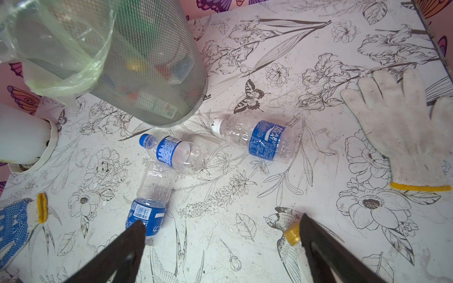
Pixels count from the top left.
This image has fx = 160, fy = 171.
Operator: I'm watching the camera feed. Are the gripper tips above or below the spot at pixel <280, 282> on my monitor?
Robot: above
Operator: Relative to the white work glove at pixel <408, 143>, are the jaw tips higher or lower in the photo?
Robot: lower
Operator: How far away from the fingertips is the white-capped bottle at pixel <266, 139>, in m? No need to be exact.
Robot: about 0.20 metres
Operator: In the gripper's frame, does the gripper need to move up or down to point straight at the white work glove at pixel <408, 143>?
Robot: down
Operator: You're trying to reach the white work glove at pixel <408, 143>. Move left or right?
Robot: right
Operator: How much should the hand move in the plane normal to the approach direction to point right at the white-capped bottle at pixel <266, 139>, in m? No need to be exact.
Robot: 0.07 metres to the right; 0.03 metres down
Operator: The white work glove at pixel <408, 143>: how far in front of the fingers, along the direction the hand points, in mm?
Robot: about 176 millimetres
